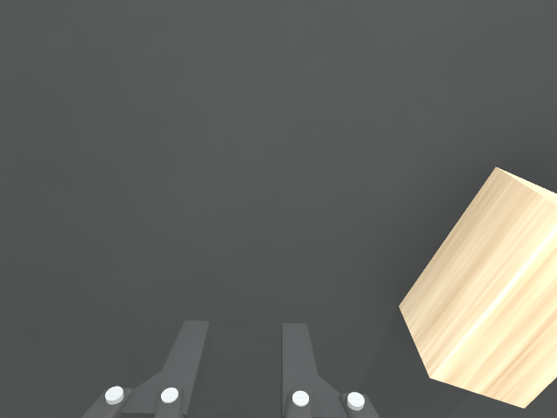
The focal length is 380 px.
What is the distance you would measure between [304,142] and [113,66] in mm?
79

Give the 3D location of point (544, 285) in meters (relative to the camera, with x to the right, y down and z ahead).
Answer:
(0.092, 0.026, 0.130)

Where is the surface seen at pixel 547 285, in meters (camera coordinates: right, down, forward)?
(0.093, 0.026, 0.130)

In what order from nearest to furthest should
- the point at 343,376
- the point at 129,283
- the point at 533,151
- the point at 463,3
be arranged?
the point at 463,3, the point at 533,151, the point at 129,283, the point at 343,376

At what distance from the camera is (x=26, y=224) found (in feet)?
0.56

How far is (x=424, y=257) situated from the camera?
17.9 centimetres

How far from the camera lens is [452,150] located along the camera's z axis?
157 millimetres

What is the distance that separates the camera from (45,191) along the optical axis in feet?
0.54

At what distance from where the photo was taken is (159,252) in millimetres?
178

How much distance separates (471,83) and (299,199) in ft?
0.27

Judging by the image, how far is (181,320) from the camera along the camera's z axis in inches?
7.72

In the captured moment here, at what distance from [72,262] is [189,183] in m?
0.07

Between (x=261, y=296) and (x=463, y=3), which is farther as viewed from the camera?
(x=261, y=296)

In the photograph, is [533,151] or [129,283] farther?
[129,283]

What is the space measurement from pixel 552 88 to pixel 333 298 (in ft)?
0.42

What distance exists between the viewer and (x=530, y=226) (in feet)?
0.43

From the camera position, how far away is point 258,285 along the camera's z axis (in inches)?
7.33
